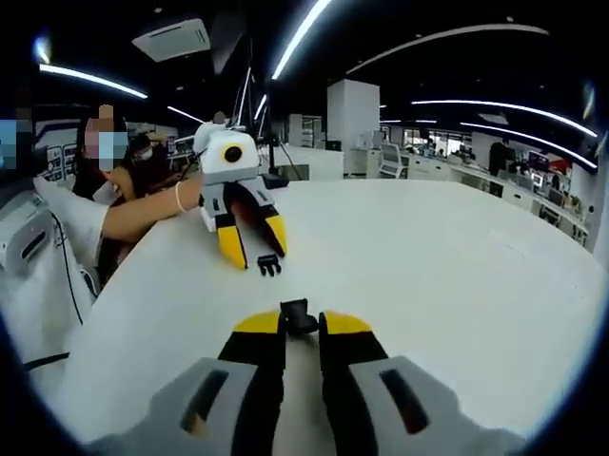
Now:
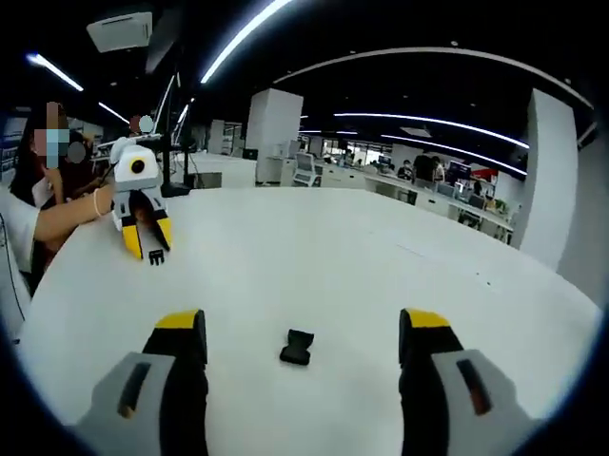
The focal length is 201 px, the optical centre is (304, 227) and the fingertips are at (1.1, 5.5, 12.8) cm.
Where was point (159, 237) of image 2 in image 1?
[269, 239]
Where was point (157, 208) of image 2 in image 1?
[263, 203]
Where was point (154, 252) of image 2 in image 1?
[264, 257]
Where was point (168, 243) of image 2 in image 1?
[283, 247]
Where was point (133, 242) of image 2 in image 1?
[233, 247]
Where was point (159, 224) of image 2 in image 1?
[269, 224]
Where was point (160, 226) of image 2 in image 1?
[270, 226]
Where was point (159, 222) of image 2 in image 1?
[269, 221]
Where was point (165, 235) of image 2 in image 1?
[278, 237]
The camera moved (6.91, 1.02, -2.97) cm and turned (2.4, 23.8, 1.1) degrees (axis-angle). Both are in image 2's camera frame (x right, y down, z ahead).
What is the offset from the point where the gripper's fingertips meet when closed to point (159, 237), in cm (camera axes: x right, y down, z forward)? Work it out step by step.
Same point in image 1: (269, 239)
Lens distortion: too large to triangulate
Estimated depth ≈ 24.6 cm
Right of the camera ≈ -21.9 cm
Down from the camera ≈ 1.5 cm
From the fingertips = (right, down, depth) - fingertips = (-21.9, 1.5, 24.6) - (1.1, 5.5, 12.8) = (-23.0, -4.0, 11.8) cm
Between the fingers? no
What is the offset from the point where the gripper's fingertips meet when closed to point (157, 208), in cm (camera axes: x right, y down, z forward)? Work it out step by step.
Same point in image 1: (263, 203)
Lens distortion: too large to triangulate
Estimated depth ≈ 23.9 cm
Right of the camera ≈ -21.8 cm
Down from the camera ≈ -2.8 cm
From the fingertips = (right, down, depth) - fingertips = (-21.8, -2.8, 23.9) - (1.1, 5.5, 12.8) = (-22.9, -8.3, 11.1) cm
Between the fingers? no
